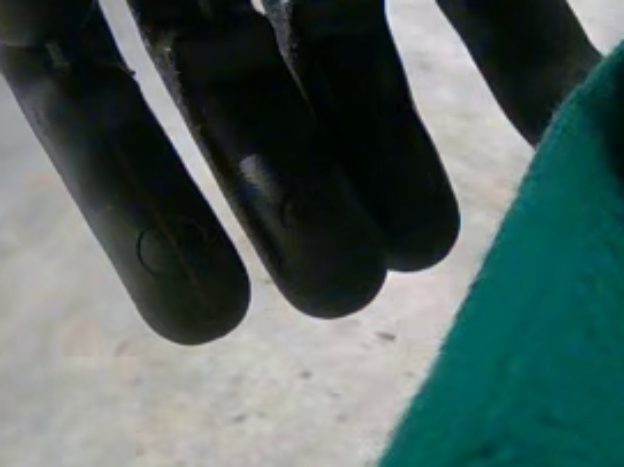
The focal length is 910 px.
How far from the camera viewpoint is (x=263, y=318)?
0.74 meters

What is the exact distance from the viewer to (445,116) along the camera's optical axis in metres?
0.79

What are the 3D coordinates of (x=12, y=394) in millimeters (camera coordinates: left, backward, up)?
(262, -829, -144)

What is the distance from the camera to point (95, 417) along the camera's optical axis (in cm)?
76.9

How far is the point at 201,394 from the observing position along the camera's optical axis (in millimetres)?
728

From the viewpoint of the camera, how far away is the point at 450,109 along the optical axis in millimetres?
796

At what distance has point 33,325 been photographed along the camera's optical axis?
869 mm

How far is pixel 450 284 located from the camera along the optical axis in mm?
681

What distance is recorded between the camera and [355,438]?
63.9 cm

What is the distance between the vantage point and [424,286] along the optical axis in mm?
691
